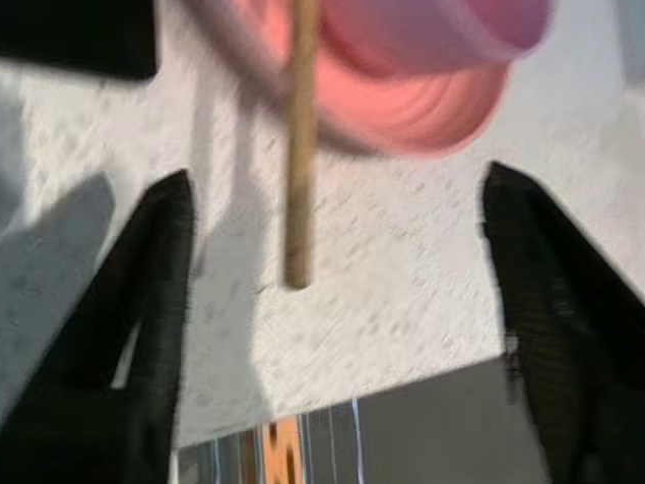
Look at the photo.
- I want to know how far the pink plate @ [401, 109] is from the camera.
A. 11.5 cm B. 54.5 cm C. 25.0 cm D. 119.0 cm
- C
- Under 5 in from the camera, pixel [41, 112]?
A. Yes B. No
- B
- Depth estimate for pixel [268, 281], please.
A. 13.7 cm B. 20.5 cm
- B
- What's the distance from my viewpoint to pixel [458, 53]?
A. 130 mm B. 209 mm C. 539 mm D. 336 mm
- B
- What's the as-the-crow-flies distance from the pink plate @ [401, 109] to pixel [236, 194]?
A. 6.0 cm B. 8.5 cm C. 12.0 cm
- B
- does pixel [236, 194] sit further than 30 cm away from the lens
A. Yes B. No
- B
